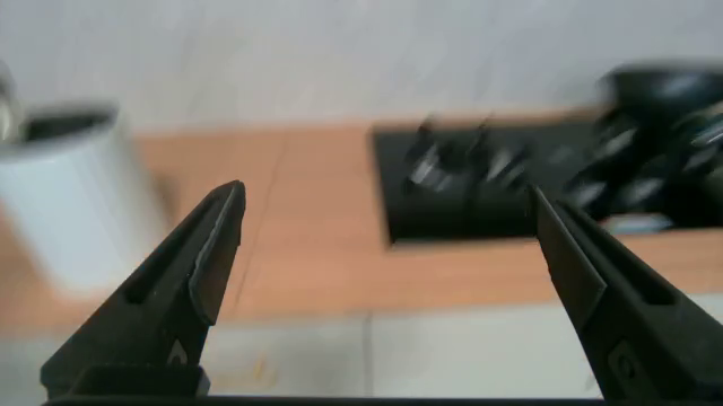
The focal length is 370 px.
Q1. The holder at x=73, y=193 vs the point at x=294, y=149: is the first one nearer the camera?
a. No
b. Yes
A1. b.

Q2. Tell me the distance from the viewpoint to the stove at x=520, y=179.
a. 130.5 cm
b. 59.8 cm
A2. b.

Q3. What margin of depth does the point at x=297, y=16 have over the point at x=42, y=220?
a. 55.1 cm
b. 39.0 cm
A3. b.

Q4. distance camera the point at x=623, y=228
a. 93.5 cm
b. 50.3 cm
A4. b.

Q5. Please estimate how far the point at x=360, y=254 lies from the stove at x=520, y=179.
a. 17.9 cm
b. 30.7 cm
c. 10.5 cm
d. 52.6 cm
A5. b.

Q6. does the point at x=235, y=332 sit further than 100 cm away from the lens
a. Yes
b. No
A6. b.

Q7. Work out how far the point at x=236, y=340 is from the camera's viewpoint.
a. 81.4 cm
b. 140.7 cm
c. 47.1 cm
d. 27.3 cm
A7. c.

